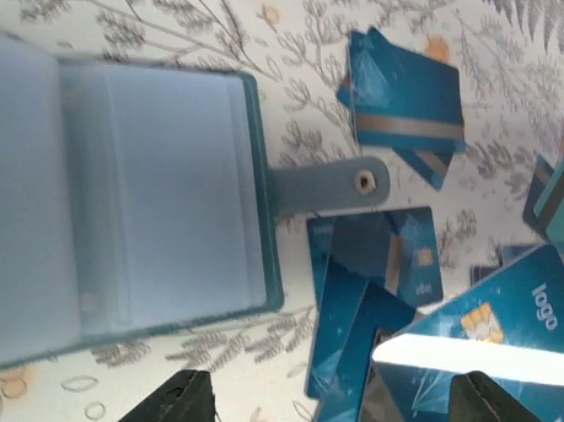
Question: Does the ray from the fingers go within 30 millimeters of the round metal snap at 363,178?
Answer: Yes

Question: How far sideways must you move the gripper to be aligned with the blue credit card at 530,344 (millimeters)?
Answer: Right: 50 millimeters

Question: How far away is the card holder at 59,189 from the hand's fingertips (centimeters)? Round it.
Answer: Around 12 centimeters

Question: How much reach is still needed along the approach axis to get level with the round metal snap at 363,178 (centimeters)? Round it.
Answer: Around 13 centimeters

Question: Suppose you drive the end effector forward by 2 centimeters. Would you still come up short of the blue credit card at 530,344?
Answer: Yes

